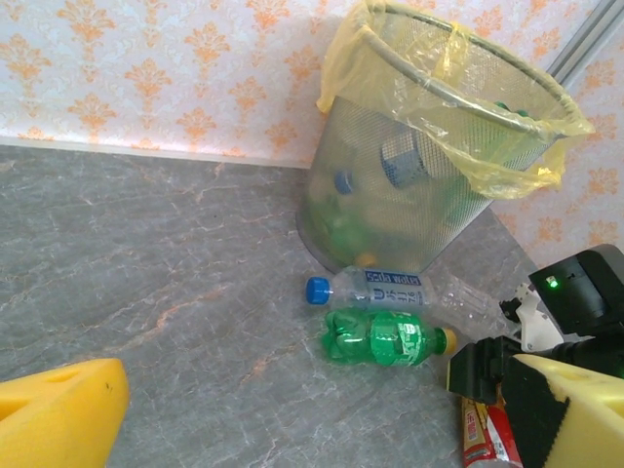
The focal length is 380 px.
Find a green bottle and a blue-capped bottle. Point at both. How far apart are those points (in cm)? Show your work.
Green bottle: at (379, 339), depth ≈ 40.7 cm
Blue-capped bottle: at (385, 291), depth ≈ 45.3 cm
Gap in the image plane ≈ 4.8 cm
Depth gap = 45.3 − 40.7 = 4.6 cm
Distance = √(gap in the image plane² + depth gap²) = √(4.8² + 4.6²) = 6.6 cm
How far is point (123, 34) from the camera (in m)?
0.478
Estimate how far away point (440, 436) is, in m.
0.413
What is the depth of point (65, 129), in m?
0.541
